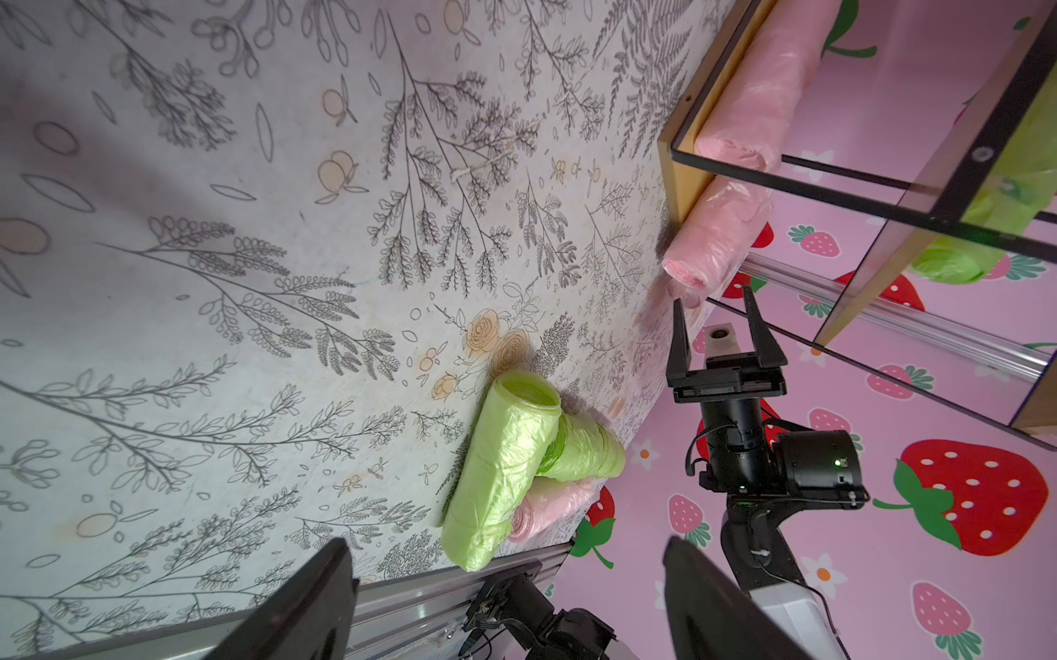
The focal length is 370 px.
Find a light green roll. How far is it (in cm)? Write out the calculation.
Pixel: (515, 429)
Endpoints: (459, 565), (537, 375)
Span in the image = sqrt((537 - 459)^2 + (565 - 375)^2) = 205 px
Actual span ≈ 14.2 cm
Distance from the camera = focal length * actual span / span in the image = 370 * 14.2 / 205 = 25.6 cm
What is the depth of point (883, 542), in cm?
60.2
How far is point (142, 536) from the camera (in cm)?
13.1
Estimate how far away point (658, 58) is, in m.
0.231
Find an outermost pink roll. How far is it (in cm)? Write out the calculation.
Pixel: (746, 125)
Endpoints: (738, 65), (803, 91)
Span in the image = sqrt((803 - 738)^2 + (91 - 65)^2) = 70 px
Actual span ≈ 5.2 cm
Distance from the camera = focal length * actual span / span in the image = 370 * 5.2 / 70 = 27.5 cm
